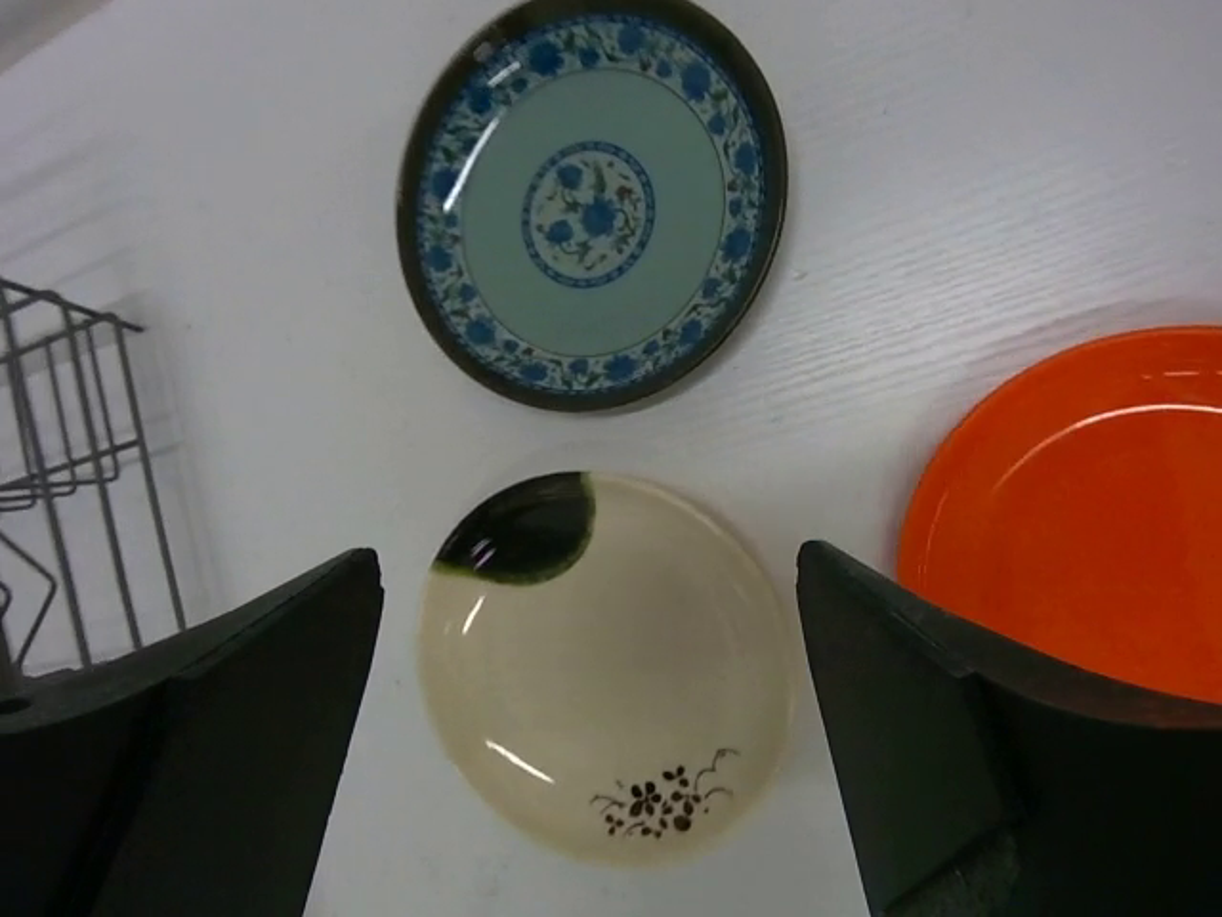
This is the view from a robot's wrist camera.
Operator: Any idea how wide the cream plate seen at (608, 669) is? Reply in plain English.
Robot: roughly 15.6 centimetres
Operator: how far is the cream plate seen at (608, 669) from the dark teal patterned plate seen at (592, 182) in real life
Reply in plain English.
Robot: Estimated: 18.8 centimetres.
